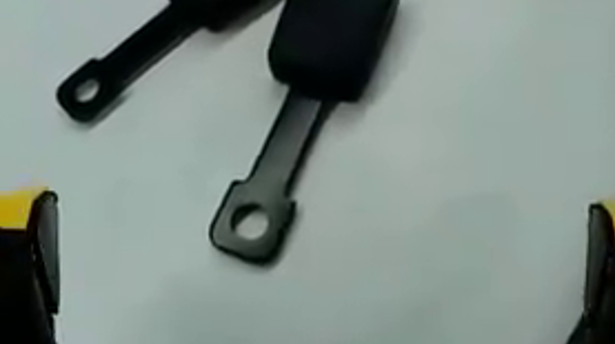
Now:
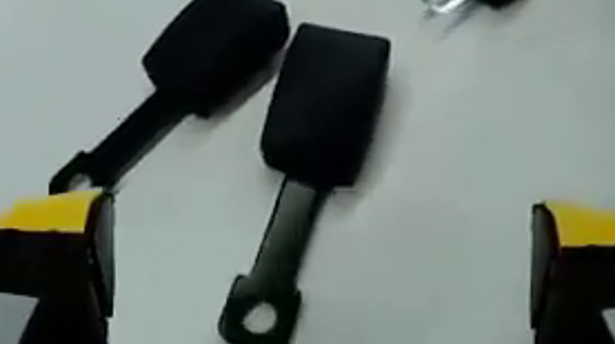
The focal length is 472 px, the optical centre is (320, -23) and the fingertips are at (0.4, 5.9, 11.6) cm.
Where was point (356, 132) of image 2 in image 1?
[364, 49]
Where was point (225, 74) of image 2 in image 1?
out of view
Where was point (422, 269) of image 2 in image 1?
[423, 189]
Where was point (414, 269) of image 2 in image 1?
[414, 188]
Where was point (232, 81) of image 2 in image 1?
out of view
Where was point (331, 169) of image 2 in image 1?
[337, 85]
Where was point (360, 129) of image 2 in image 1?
[368, 47]
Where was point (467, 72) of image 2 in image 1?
[479, 4]
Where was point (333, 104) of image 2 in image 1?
[343, 17]
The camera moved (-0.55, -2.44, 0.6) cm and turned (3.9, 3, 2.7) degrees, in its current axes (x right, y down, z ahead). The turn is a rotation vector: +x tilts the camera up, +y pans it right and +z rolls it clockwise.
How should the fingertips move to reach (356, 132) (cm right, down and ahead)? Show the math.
In image 1: (364, 49)
Lens distortion: too large to triangulate
Depth by eye ≈ 19.6 cm
Right of the camera ≈ 1.6 cm
Down from the camera ≈ 6.7 cm
Offset = (right, down, depth) − fingertips = (1.6, 6.7, 19.6) − (0.4, 5.9, 11.6) = (1.2, 0.8, 8.0) cm
If I closed now, would that point be between the fingertips? no
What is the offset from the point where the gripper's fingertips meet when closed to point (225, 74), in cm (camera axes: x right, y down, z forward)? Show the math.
In image 1: out of view, so can't triangulate
Depth by eye ≈ 23.4 cm
Right of the camera = (x − centre x) × depth ÷ focal length = (225 − 320) × 23.4 ÷ 472 = -4.7 cm
Down from the camera = (y − centre y) × depth ÷ focal length = (74 − (-23)) × 23.4 ÷ 472 = 4.8 cm
Offset = (right, down, depth) − fingertips = (-4.7, 4.8, 23.4) − (0.4, 5.9, 11.6) = (-5.1, -1.1, 11.8) cm
If I closed now, would that point be between the fingertips? no
